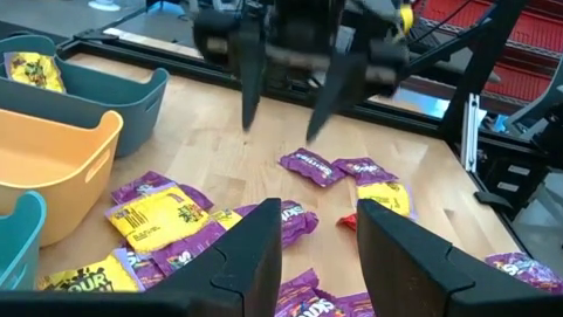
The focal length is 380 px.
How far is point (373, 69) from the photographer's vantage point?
0.318 m

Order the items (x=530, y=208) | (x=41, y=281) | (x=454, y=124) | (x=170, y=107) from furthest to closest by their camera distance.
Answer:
(x=530, y=208)
(x=454, y=124)
(x=170, y=107)
(x=41, y=281)

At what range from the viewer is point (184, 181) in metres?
0.451

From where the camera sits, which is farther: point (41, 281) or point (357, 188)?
point (357, 188)

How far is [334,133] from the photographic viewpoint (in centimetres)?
66.5

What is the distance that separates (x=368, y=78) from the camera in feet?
1.069

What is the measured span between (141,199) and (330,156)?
303 mm

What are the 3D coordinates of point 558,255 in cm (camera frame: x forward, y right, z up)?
(208.9, 156.2, -54.7)

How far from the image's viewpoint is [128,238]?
13.50 inches

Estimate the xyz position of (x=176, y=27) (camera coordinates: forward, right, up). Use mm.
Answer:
(3588, -998, 1245)

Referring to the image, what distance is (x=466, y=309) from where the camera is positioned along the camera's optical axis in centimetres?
5.6

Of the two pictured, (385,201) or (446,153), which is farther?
(446,153)

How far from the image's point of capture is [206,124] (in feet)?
1.904

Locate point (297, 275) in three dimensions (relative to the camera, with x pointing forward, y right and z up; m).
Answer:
(0.371, 0.016, -0.114)

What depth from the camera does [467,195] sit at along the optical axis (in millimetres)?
589

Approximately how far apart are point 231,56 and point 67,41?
482 mm

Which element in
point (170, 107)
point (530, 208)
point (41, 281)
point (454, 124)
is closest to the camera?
point (41, 281)

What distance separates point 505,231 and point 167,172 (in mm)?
465

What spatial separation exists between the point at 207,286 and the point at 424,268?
38 mm

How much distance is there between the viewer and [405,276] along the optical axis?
7.7 cm

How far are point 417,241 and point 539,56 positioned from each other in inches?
127.94

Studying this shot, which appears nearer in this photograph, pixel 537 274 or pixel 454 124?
pixel 537 274

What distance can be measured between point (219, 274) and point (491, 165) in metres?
0.847
